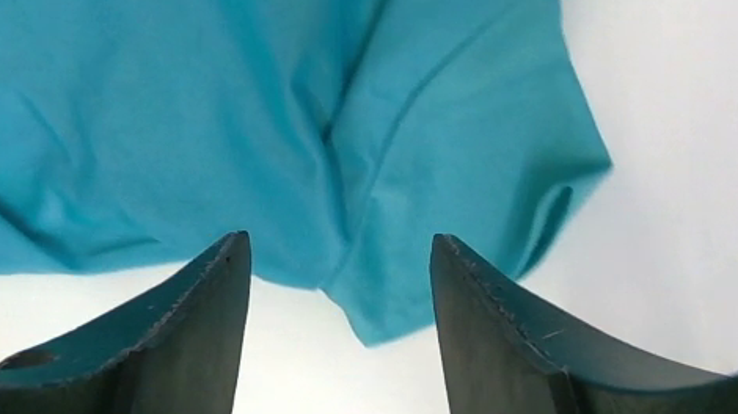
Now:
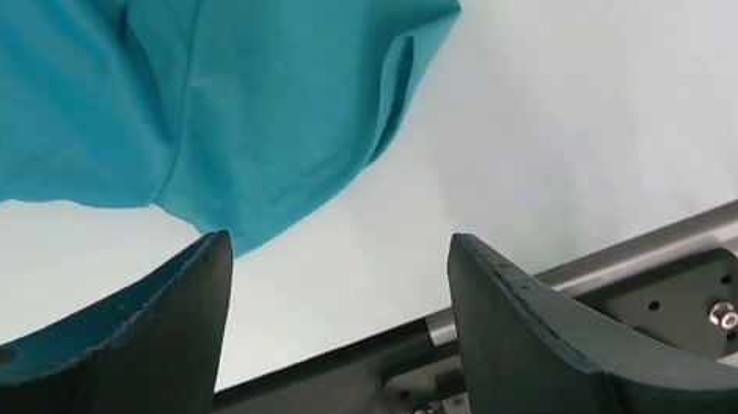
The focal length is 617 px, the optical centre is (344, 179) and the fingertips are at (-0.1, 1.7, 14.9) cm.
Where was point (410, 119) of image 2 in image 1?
[555, 253]
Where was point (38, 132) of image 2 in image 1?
[238, 212]
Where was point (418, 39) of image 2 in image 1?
[575, 190]
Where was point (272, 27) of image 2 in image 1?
[448, 157]
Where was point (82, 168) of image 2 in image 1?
[268, 248]
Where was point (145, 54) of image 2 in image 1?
[340, 164]
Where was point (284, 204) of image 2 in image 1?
[423, 307]
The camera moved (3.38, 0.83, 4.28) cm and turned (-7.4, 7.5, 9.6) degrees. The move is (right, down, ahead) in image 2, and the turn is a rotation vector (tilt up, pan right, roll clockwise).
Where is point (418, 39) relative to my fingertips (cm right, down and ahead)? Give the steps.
Match in image 1: (575, 190)
Lens distortion: small
Corrected for the turn = (575, 190) rotated by (7.4, -7.5, -9.6) degrees = (481, 80)
Shift in x = 481 − 418 = 63 px
Pixels from centre = 481 − 344 = 137 px
Depth = (focal length × move right − pixels from centre × move ahead) / shift = (617 × 3.38 − 137 × 4.28) / 63 = (2085.46 − 586.36) / 63 = 1499.1 / 63 = 23.8 cm
Right of the camera = (x − centre x) × depth / focal length = (418 − 344) × 23.8 / 617 = 2.9 cm
Down from the camera = (y − centre y) × depth / focal length = (39 − 179) × 23.8 / 617 = -5.4 cm
From the fingertips = (right, down, depth) − fingertips = (2.9, -5.4, 23.8) − (-0.1, 1.7, 14.9) = (3.0, -7.1, 8.9) cm
Between the fingers? no
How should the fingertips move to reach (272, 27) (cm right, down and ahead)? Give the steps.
Match in image 1: (448, 157)
Lens distortion: small
Corrected for the turn = (448, 157) rotated by (7.4, -7.5, -9.6) degrees = (356, 67)
Shift in x = 356 − 272 = 84 px
Pixels from centre = 356 − 344 = 12 px
Depth = (focal length × move right − pixels from centre × move ahead) / shift = (617 × 3.38 − 12 × 4.28) / 84 = (2085.46 − 51.36) / 84 = 2034.1 / 84 = 24.2 cm
Right of the camera = (x − centre x) × depth / focal length = (272 − 344) × 24.2 / 617 = -2.8 cm
Down from the camera = (y − centre y) × depth / focal length = (27 − 179) × 24.2 / 617 = -6.0 cm
From the fingertips = (right, down, depth) − fingertips = (-2.8, -6.0, 24.2) − (-0.1, 1.7, 14.9) = (-2.7, -7.7, 9.3) cm
Between the fingers? no
